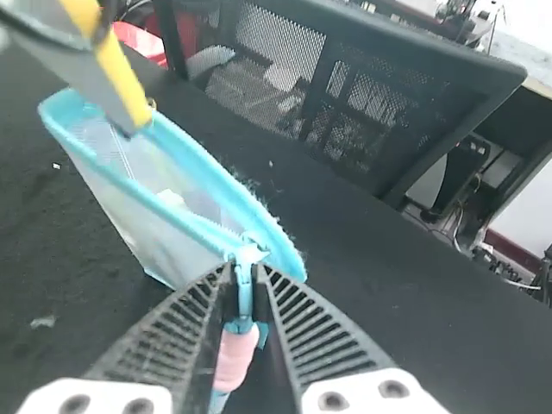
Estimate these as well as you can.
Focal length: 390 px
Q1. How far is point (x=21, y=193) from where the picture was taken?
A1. Roughly 35.7cm from the viewpoint.

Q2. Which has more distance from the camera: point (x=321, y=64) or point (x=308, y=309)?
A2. I think point (x=321, y=64).

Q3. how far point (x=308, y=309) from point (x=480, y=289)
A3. Roughly 37.3cm.

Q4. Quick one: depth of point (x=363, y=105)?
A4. About 47.5cm from the camera.

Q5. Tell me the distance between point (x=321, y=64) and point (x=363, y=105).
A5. About 7.1cm.

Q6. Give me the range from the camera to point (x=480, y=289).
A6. 40.7cm from the camera.

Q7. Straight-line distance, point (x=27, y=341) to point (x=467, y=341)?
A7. I'd say 36.2cm.

